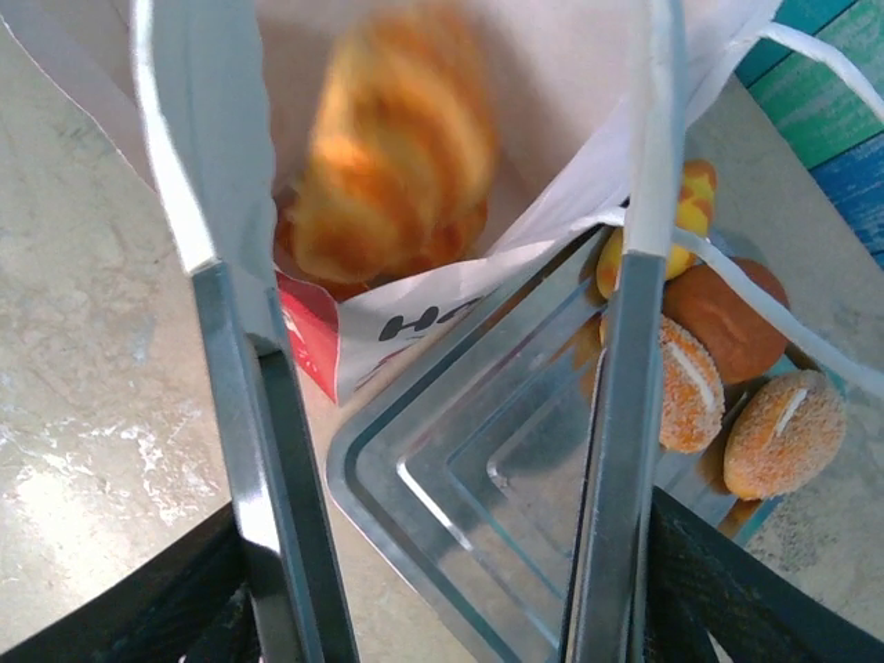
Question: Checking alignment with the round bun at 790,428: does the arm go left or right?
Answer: right

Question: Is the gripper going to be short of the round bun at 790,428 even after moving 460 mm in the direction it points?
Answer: no

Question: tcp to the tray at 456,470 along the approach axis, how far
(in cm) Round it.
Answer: 21

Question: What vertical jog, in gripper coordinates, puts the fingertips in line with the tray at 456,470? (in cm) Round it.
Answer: 18 down

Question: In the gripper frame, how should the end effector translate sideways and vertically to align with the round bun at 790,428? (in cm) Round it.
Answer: 24 to the right, 16 down

